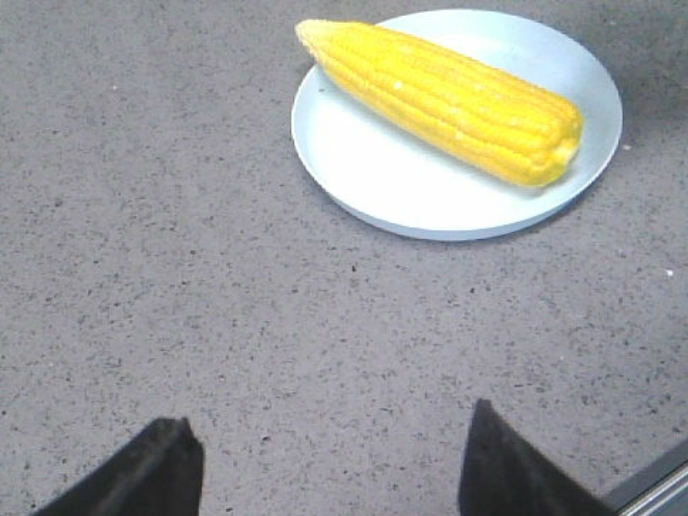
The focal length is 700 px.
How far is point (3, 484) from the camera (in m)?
0.31
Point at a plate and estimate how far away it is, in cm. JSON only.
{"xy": [407, 188], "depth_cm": 38.6}
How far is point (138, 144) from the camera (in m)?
0.43
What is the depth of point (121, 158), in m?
0.43
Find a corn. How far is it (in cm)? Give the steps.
Location: (515, 128)
Edge pixels: (417, 133), (453, 51)
Size in the image = sqrt((453 - 417)**2 + (133 - 51)**2) = 90 px
True size ~ 4.6 cm
Distance from the camera = focal length * true size / size in the image = 700 * 4.6 / 90 = 35.8 cm
